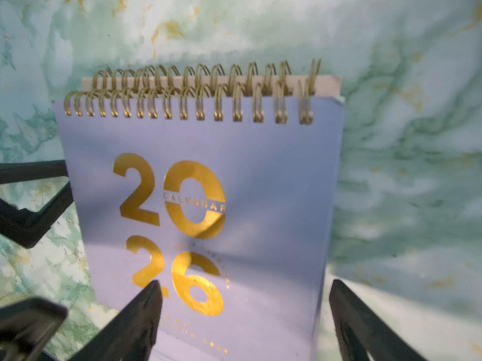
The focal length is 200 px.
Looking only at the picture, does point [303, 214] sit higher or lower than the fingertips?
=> higher
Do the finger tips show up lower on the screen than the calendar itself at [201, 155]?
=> yes
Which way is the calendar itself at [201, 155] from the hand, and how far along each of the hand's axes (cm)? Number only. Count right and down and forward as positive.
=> -1.7, -5.7, 1.7
